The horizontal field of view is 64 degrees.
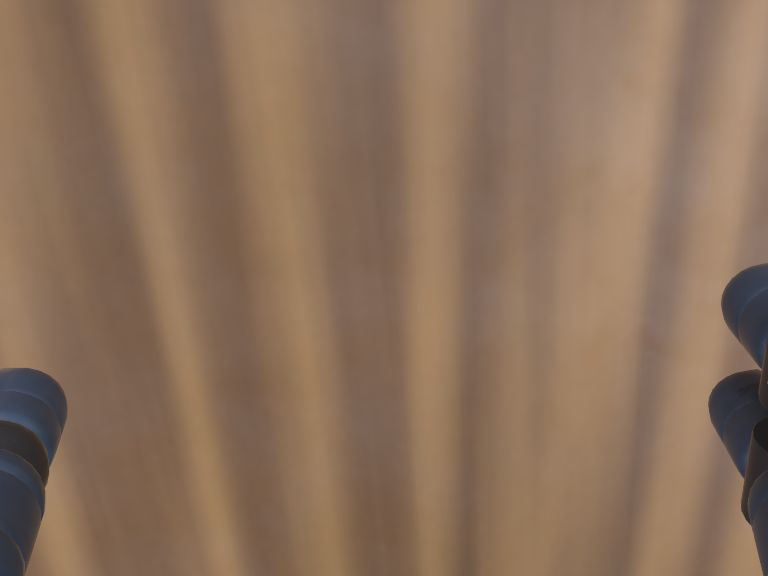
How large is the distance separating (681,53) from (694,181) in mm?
45

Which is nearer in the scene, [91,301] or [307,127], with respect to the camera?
[307,127]

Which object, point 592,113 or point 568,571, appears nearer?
point 592,113

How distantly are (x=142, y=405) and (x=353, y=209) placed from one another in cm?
12.3

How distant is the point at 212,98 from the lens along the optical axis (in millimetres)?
213

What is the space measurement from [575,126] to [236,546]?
233 mm

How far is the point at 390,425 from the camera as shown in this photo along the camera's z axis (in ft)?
0.856

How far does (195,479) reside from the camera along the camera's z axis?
272 millimetres

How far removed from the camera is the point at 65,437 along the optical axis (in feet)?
0.868

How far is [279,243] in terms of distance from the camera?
232 mm

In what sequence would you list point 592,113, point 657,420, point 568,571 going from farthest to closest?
point 568,571, point 657,420, point 592,113

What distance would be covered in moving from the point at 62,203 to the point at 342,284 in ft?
0.352

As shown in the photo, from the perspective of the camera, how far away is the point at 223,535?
0.930 ft

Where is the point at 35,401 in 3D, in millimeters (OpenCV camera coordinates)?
(-66, 21, 116)

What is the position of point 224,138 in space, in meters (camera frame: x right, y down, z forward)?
(-0.056, -0.053, 0.218)

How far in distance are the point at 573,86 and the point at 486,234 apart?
0.059 metres

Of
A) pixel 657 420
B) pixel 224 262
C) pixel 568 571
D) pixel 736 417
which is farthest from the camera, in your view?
pixel 568 571

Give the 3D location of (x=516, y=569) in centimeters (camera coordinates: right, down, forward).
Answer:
(6.2, 13.2, 28.9)

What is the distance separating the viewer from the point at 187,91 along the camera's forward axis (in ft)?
0.697

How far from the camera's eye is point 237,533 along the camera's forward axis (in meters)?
0.283

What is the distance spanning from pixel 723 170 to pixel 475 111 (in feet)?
0.302

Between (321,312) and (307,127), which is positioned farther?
(321,312)

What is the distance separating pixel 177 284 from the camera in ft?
0.782
